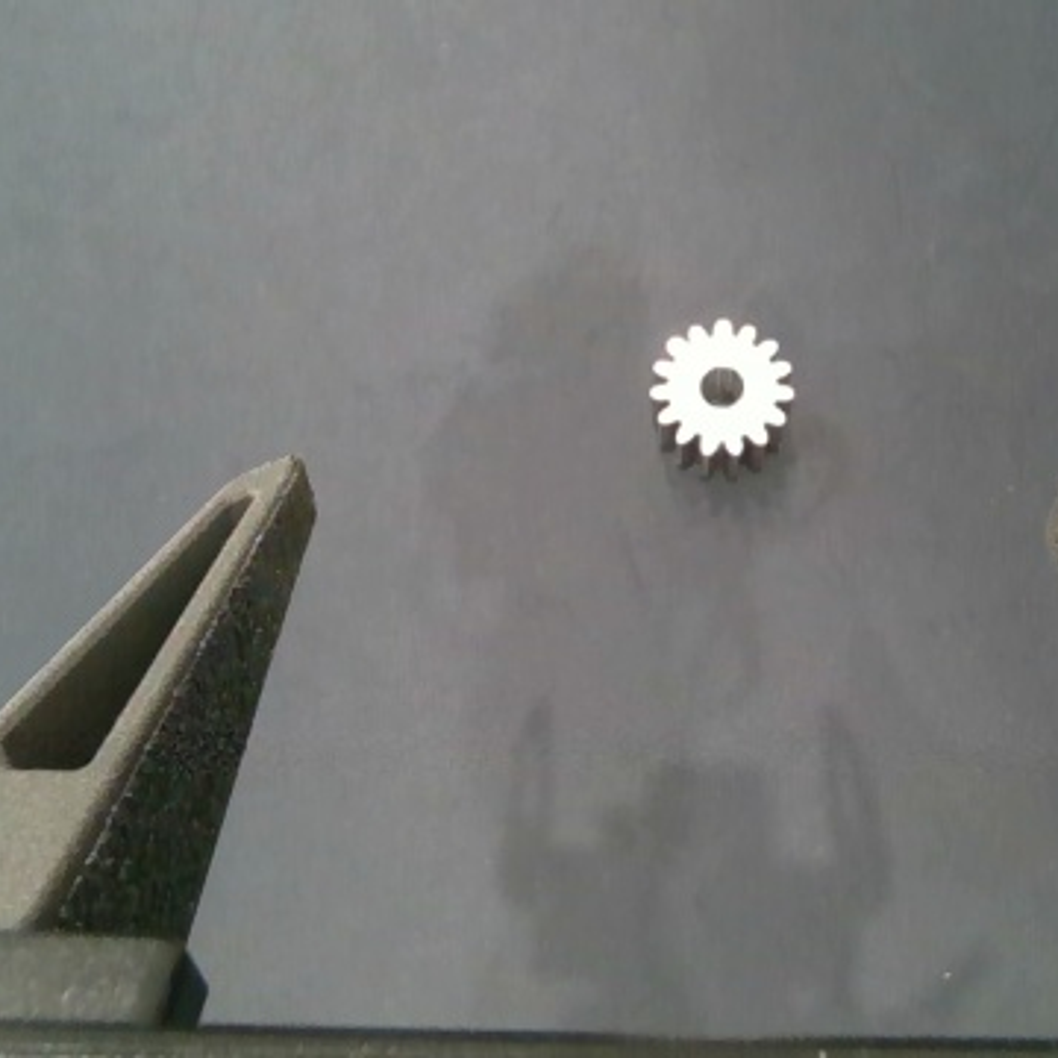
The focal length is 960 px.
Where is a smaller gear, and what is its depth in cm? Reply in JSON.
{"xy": [724, 395], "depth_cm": 36.0}
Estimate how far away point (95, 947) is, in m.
0.06
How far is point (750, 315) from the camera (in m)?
0.38
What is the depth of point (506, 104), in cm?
40.6
